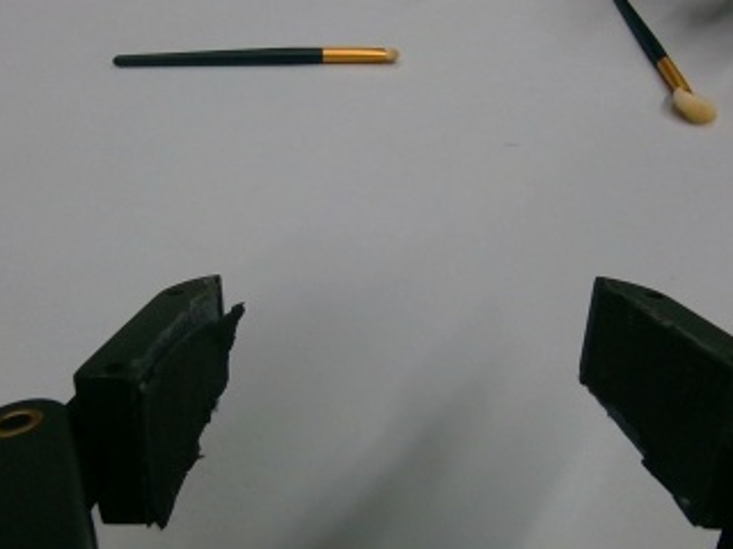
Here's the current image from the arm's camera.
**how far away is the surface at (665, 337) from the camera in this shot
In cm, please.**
7.8 centimeters.

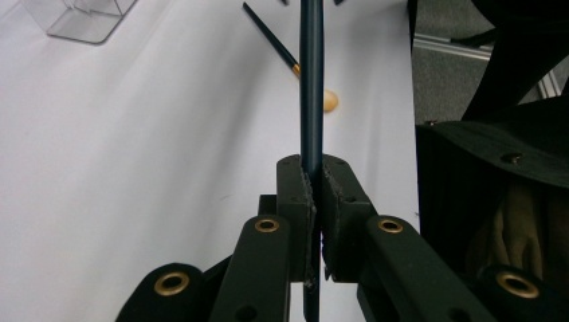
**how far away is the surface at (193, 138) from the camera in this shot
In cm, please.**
22.6 centimeters.

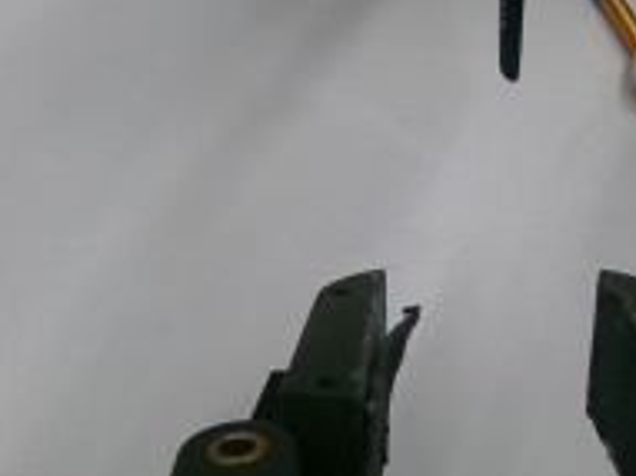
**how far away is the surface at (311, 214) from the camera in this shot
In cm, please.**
21.2 centimeters.

